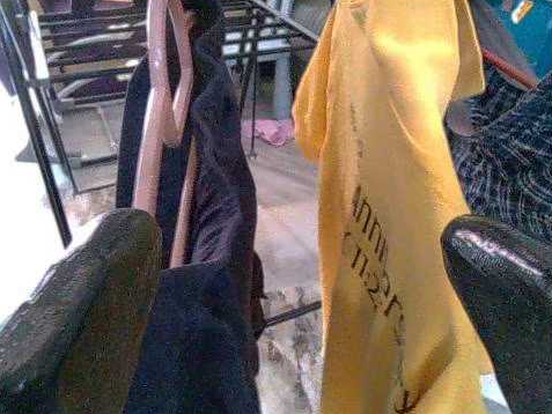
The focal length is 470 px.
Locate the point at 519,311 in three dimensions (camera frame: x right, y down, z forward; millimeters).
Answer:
(40, 17, 76)

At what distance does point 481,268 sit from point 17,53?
73.1 centimetres

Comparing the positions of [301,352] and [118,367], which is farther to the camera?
[301,352]

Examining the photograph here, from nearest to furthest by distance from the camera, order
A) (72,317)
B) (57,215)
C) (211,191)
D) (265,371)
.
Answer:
(72,317), (211,191), (57,215), (265,371)

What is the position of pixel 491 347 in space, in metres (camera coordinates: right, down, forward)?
(0.040, 0.026, 0.087)

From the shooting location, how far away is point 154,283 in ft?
0.331

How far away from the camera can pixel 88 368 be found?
67mm

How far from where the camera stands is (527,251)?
78mm

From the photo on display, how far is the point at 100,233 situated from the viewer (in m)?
0.083

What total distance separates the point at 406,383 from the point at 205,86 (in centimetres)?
18.6

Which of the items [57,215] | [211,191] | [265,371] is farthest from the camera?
[265,371]

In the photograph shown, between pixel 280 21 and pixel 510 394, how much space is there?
1022 millimetres

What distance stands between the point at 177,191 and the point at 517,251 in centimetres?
18.5

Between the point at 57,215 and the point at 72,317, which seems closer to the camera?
the point at 72,317

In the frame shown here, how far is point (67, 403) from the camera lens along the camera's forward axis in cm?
6.2

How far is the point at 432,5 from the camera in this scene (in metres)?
0.225

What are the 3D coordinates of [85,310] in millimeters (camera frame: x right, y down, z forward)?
(-26, 14, 65)

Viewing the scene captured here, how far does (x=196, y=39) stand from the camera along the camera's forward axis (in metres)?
0.281

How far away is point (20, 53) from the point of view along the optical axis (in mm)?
659

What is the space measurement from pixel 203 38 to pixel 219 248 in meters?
0.136

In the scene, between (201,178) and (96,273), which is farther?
(201,178)

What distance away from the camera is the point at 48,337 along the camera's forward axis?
6.0 cm

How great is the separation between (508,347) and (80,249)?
74 mm
